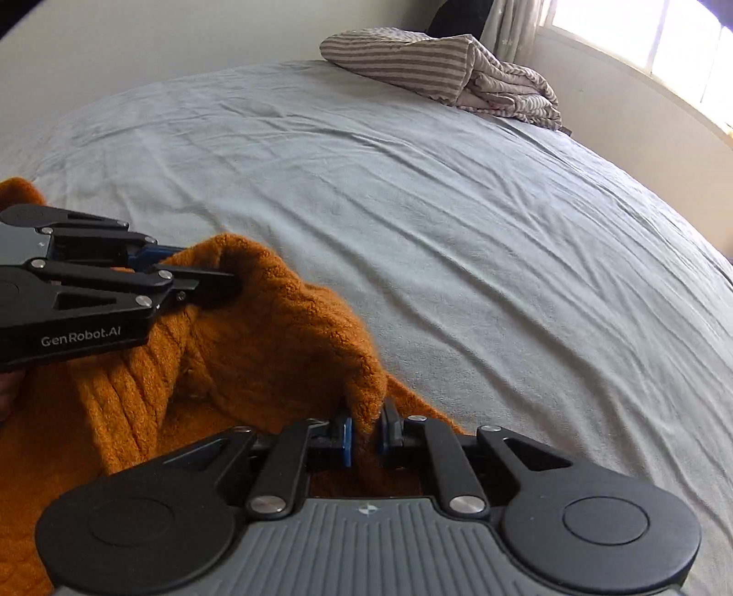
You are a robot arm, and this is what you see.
distance the orange knit sweater at pixel (238, 348) and the spot at (98, 412)
Give it in cm. Round it. Digits only.
7
In this picture, how far from the camera is the orange knit sweater at pixel (238, 348)? Give it in cm. Round it. Digits only.
14
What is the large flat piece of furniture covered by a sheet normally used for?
It looks like a bed, which is normally used for sleeping or resting.
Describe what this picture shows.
Two black and grey grippers hold a fuzzy orange ribbed cloth over what looks like a bed with a wrinkled grey-blue sheet, with a striped bundle of fabric and a bright window in the background.
How do the spot at (499, 549) and the spot at (98, 412) compare, which is closer to the camera?
spot at (499, 549)
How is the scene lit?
Daylight comes in from a window at the upper right, which looks overexposed.
